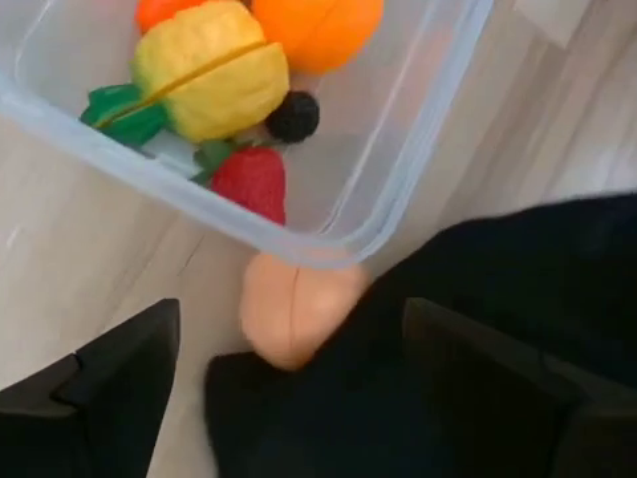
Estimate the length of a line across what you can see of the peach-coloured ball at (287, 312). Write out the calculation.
True span: about 3.9 cm
Edges: (241, 307), (344, 319)
Apparent span = sqrt((344 - 241)^2 + (319 - 307)^2) = 104 px
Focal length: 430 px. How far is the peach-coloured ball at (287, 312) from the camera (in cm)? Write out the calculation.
Depth = focal length * true span / apparent span = 430 * 3.9 / 104 = 16.1 cm
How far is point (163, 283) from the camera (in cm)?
18.4
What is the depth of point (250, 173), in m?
0.168
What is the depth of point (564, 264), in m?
0.150
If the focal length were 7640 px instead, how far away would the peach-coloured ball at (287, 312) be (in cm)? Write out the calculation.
Depth = focal length * true span / apparent span = 7640 * 3.9 / 104 = 286.5 cm
